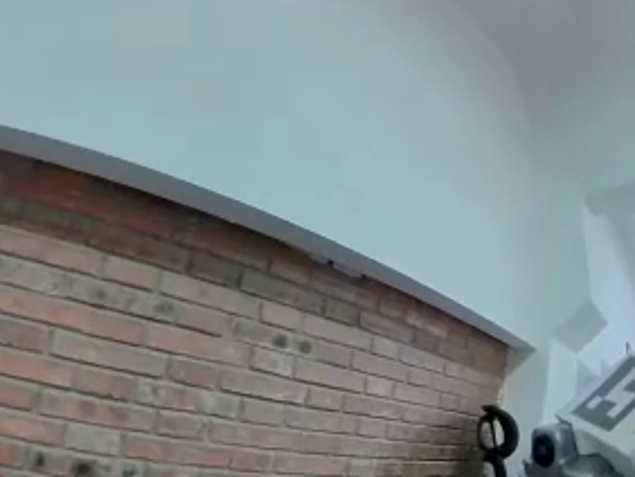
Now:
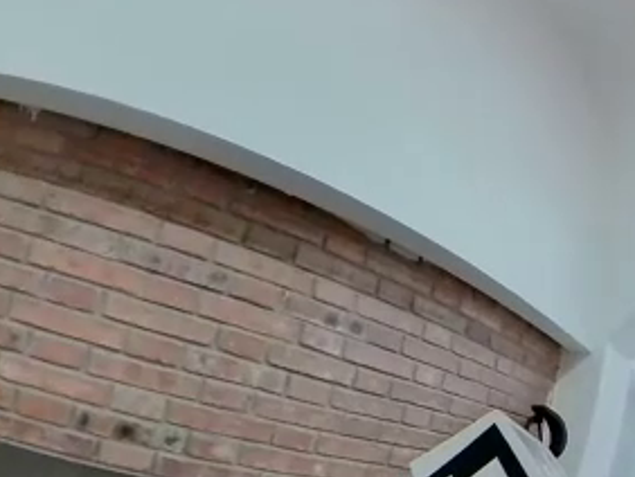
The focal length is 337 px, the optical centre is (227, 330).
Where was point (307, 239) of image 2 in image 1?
[251, 265]
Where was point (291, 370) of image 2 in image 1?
[244, 394]
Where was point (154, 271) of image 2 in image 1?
[100, 306]
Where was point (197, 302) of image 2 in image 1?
[144, 334]
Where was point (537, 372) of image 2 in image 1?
[485, 372]
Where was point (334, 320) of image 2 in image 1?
[283, 342]
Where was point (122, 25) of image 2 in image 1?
[59, 58]
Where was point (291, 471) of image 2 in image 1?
out of view
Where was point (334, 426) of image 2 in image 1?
[291, 444]
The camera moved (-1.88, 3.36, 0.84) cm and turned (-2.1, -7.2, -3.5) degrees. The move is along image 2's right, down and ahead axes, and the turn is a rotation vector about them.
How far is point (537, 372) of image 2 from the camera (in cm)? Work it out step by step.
In image 1: (485, 372)
Lens distortion: too large to triangulate
Depth by eye ≈ 97.1 cm
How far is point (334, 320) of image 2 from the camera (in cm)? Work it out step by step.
In image 1: (283, 342)
Lens distortion: small
Corrected for the turn = (283, 342) rotated by (2.1, 7.2, 3.5) degrees = (327, 335)
Shift in y = 335 - 320 = 15 px
Pixels from centre = 335 - 330 = 5 px
Depth = (focal length · move down - pixels from centre · move ahead) / shift = (337 · 3.36 - 5 · 0.84) / 15 = (1132.32 - 4.2) / 15 = 1128.12 / 15 = 75.2 cm
